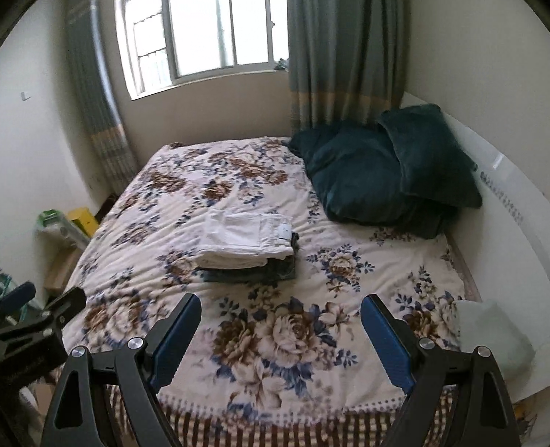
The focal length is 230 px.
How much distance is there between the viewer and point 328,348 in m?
0.576

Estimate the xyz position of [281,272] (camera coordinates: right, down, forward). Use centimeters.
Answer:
(2.2, 16.2, 73.7)

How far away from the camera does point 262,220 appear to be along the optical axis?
77.6 centimetres

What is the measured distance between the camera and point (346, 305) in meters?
0.678

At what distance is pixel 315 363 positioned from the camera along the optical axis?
1.789ft

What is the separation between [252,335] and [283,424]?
294 millimetres

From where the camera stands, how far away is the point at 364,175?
0.889m

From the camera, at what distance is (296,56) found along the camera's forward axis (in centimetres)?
129.8

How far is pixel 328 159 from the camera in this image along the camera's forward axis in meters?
1.075

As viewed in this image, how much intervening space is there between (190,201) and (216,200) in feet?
0.490

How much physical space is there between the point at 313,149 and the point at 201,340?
3.689ft

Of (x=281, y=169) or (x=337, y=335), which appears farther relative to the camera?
(x=281, y=169)

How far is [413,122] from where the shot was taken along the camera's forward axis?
0.922 metres

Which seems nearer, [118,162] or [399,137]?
[399,137]

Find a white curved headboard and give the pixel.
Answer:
(518, 213)

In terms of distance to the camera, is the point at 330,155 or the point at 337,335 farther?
the point at 330,155

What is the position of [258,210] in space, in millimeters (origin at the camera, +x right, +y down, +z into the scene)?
(-78, -59, 1042)

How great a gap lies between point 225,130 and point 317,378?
192.4 cm
